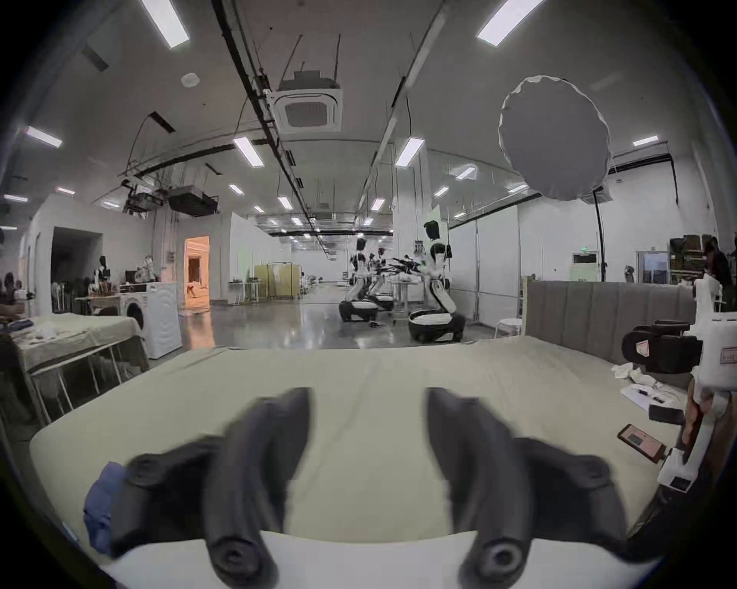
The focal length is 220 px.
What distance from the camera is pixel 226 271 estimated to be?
590.4 cm

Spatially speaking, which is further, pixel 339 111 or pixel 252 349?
pixel 339 111

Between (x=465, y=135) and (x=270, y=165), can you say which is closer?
(x=465, y=135)

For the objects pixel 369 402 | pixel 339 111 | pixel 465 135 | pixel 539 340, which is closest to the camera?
pixel 369 402

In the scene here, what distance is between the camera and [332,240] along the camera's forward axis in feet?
25.939

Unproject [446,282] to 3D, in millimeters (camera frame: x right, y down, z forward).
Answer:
(1026, -176, 2748)

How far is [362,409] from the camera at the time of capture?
0.541m

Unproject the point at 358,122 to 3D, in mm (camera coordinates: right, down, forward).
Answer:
(-275, -4682, 4694)

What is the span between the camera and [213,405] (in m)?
0.480

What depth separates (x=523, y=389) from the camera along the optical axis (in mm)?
554

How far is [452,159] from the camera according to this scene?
6380mm

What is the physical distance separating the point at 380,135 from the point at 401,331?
565.2 cm

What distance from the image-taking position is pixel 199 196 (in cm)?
469.5

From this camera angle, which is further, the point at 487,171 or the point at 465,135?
the point at 487,171

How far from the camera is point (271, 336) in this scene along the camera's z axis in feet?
10.201

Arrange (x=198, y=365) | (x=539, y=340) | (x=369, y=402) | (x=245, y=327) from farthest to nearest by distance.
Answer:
(x=245, y=327) > (x=539, y=340) > (x=198, y=365) > (x=369, y=402)

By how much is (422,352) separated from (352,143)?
6871 millimetres

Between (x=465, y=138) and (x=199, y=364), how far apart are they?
7.641 m

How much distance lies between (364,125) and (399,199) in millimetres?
2433

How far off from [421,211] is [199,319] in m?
6.479

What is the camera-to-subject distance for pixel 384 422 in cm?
48.4

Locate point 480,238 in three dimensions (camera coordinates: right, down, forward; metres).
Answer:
(1.817, -0.935, 3.200)

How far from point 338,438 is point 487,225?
350.2 cm
